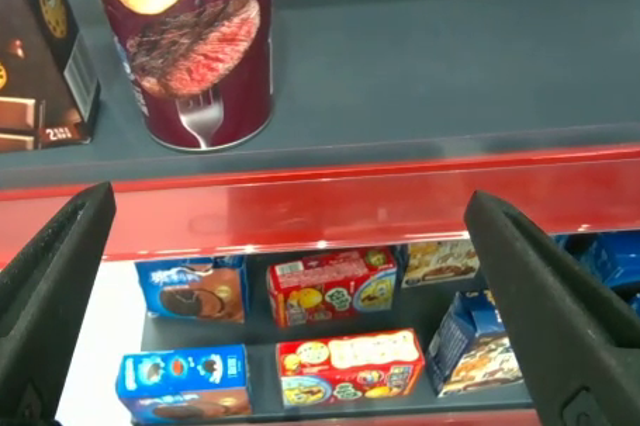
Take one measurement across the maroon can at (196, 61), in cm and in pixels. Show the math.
Actual size ≈ 6.2 cm
Edges: (123, 61), (270, 61)
Size in the image = 270 - 123 = 147 px
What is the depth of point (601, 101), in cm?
21.7
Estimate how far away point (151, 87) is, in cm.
19.5
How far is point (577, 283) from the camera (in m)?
0.092
